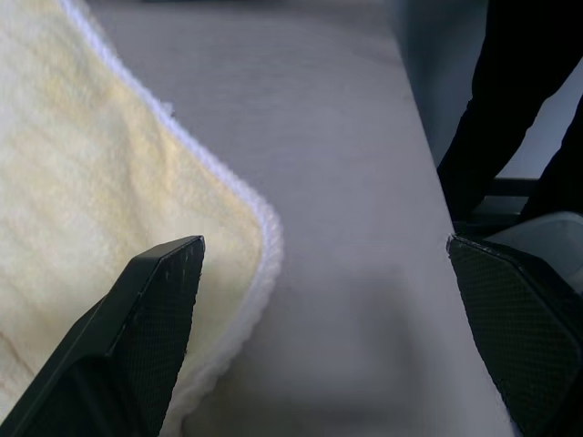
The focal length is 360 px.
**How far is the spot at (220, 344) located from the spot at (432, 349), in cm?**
7.3 cm

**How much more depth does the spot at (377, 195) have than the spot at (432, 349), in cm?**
5.2 cm

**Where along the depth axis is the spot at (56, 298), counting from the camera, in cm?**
11.6 cm

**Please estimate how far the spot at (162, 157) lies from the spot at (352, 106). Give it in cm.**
12.5 cm

